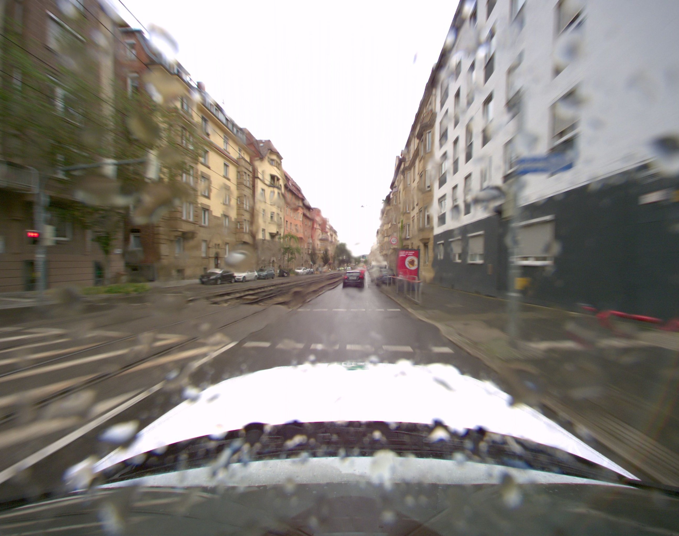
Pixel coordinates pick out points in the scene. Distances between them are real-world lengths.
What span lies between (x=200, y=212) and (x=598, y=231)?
29897 millimetres

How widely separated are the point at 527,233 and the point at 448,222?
8818mm

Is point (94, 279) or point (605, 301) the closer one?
point (605, 301)

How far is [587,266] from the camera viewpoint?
21.1 ft

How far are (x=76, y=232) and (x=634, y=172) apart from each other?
2438 centimetres

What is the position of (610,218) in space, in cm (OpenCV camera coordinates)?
(609, -109, 581)

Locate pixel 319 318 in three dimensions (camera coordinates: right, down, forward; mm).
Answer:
(-725, 1537, 7551)

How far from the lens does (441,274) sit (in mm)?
19024

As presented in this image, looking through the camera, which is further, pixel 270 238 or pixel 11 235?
pixel 270 238

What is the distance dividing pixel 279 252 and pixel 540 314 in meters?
49.6

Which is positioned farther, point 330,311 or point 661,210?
point 330,311

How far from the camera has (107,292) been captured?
1273 cm

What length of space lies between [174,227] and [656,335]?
1081 inches

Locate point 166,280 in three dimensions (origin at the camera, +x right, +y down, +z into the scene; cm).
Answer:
(-1558, 121, 2233)

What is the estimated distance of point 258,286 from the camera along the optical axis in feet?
67.3

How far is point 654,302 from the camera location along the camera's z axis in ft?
16.2

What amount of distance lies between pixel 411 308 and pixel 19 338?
9560 millimetres

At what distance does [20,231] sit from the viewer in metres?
12.8

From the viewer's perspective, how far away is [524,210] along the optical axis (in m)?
8.99

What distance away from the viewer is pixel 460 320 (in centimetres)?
652

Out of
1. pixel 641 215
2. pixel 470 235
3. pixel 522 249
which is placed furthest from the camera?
pixel 470 235

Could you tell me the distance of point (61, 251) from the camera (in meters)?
14.6

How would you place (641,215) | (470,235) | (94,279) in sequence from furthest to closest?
(94,279), (470,235), (641,215)
